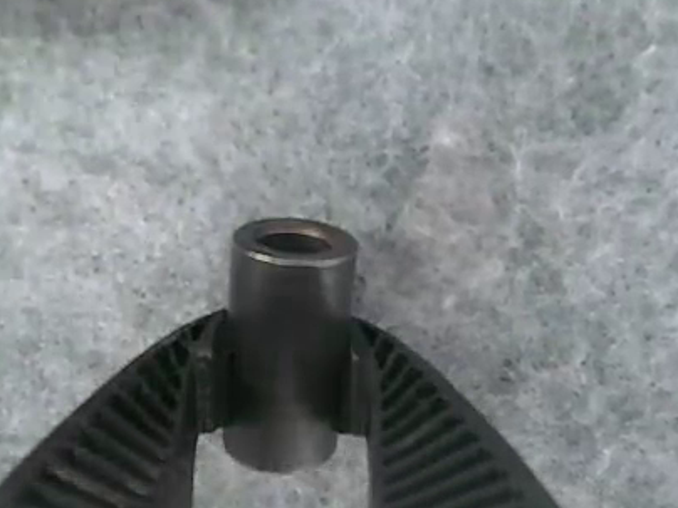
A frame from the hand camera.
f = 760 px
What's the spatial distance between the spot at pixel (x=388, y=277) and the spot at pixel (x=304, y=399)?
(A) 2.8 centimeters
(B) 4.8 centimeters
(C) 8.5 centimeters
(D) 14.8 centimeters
A
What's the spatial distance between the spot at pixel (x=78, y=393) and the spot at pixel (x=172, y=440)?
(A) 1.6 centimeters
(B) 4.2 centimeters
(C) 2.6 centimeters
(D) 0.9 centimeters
B
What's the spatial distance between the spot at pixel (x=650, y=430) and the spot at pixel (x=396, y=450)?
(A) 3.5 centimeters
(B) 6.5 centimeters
B
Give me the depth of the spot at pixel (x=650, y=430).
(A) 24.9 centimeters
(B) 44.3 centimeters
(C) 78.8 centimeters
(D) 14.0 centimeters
D
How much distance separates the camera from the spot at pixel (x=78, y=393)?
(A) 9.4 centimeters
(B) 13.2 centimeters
B
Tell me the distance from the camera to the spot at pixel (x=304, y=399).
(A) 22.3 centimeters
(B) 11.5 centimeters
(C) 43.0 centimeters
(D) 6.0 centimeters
B
